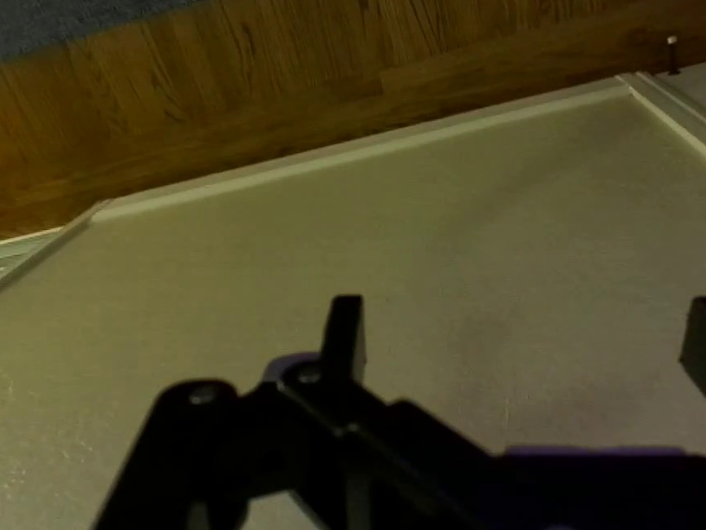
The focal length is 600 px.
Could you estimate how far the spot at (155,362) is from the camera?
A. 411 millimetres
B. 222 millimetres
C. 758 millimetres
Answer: C. 758 millimetres
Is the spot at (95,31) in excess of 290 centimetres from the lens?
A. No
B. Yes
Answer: A. No
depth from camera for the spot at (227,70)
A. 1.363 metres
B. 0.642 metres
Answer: A. 1.363 metres
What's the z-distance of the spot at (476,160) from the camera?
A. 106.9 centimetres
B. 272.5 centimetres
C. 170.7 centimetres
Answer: A. 106.9 centimetres
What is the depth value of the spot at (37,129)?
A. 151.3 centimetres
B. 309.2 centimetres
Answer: A. 151.3 centimetres
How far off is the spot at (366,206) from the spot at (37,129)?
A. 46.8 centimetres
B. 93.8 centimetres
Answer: B. 93.8 centimetres
